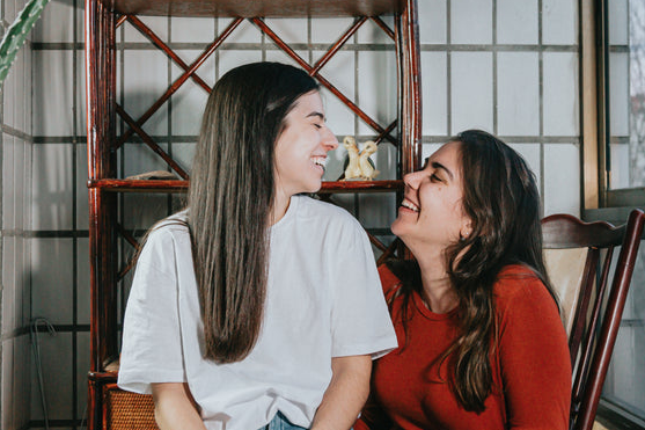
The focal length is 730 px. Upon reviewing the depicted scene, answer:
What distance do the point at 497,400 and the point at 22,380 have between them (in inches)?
57.5

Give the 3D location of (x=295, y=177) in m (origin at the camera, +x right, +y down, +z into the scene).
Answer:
(-0.06, -0.08, 1.55)

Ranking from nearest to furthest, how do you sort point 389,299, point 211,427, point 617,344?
point 211,427 → point 389,299 → point 617,344

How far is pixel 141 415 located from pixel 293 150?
0.91m

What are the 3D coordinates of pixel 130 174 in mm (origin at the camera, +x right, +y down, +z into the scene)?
(-610, -130, 2331)

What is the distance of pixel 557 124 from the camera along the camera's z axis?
7.64 feet

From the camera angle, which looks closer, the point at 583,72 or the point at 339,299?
the point at 339,299

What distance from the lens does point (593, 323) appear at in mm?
1754

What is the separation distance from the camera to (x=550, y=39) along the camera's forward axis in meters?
2.32

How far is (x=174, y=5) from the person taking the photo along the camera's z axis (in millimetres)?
2148

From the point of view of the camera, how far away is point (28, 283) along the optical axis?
230cm

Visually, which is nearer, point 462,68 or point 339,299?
point 339,299

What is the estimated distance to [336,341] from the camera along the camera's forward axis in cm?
158

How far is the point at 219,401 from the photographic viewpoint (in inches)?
57.2

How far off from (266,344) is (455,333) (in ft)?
1.34

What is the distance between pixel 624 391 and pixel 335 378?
3.46 ft

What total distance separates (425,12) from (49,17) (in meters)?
1.20

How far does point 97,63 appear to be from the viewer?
2006 millimetres

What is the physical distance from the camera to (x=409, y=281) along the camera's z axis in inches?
70.0

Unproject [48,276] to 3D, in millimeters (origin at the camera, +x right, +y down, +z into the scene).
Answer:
(-858, 191, 2321)

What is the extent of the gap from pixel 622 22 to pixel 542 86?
308 mm

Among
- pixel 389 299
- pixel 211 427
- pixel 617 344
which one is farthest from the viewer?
pixel 617 344
